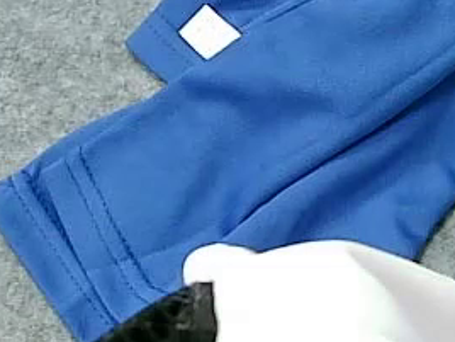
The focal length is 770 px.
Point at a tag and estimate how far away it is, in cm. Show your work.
Pixel: (207, 33)
Opposite edges: (193, 49), (223, 19)
Apparent span = √((223 - 193)² + (49 - 19)²) = 42 px
Physical span ≈ 1.7 cm
Distance from the camera = focal length × physical span / apparent span = 770 × 1.7 / 42 = 31.2 cm
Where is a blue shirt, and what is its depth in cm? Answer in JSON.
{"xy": [413, 51], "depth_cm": 26.0}
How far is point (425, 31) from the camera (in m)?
0.262
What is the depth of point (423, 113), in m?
0.265
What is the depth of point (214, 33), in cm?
30.1
